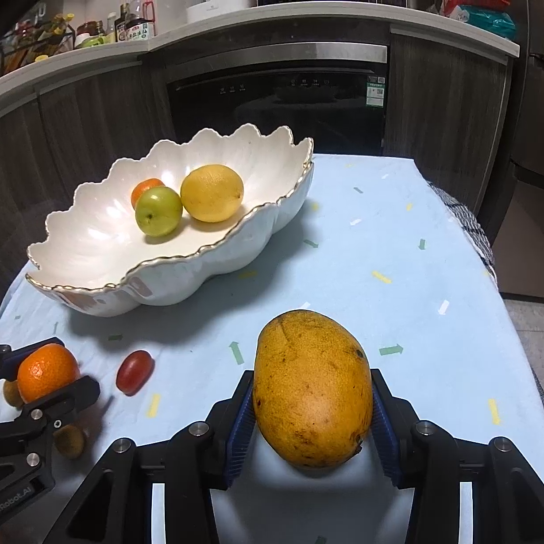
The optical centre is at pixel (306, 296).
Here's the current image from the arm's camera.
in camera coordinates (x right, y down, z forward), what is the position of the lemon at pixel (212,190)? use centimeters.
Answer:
(-8.2, -9.4, 20.3)
